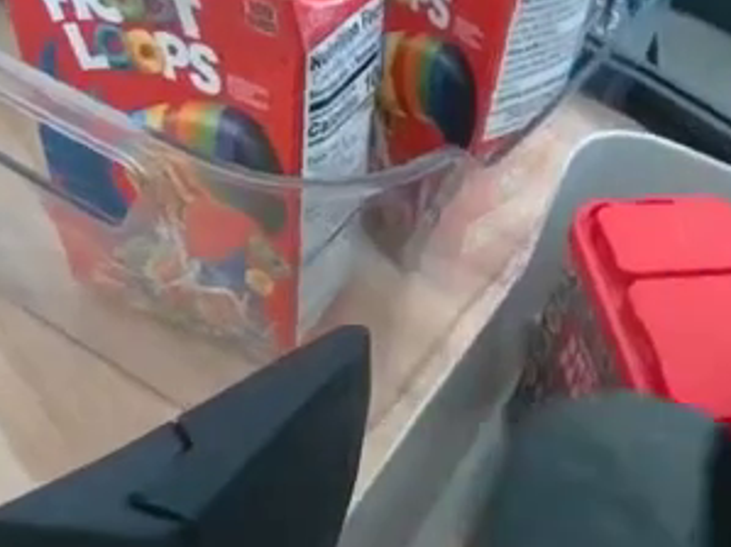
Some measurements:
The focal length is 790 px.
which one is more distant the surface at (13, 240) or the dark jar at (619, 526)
The surface at (13, 240)

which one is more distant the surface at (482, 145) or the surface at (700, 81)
The surface at (700, 81)

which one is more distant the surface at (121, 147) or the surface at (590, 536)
The surface at (121, 147)

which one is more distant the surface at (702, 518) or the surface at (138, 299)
The surface at (138, 299)

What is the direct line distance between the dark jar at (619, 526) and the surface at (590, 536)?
About 0.004 m

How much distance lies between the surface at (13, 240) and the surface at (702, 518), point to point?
About 0.234 m

